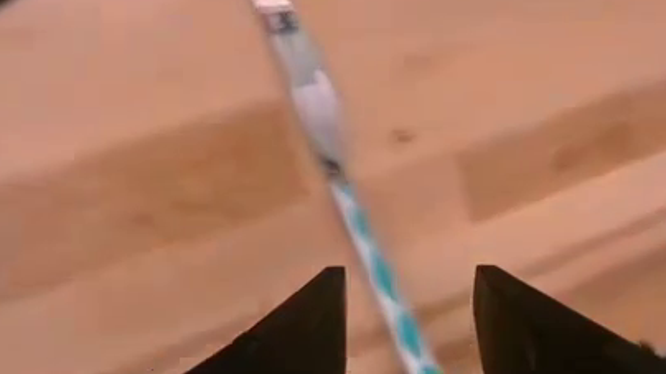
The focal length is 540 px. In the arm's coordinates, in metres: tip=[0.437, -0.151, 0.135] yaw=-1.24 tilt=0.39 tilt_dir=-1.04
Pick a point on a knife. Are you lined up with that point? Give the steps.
Knife: at (315, 96)
Where the gripper would land: (274, 163)
Gap right in the image ≈ 0.019 m
Gap up in the image ≈ 0.028 m
Image right, in the arm's axes = (cos(yaw), sin(yaw)) = (cos(-1.24), sin(-1.24)) = (0.325, -0.946)
Image up, in the arm's axes = (-sin(yaw), cos(yaw)) = (0.946, 0.325)
Move = gap right * image right + gap up * image up = 0.019 * (0.325, -0.946) + 0.028 * (0.946, 0.325) = (0.033, -0.009) m
Goal = tip + move = (0.437, -0.151) + (0.033, -0.009) = (0.470, -0.160) m
Length of the move = sqrt(0.033^2 + (-0.009)^2) = 0.034 m
Lined up (within 0.02 m)? 0.034 >= 0.02, so no
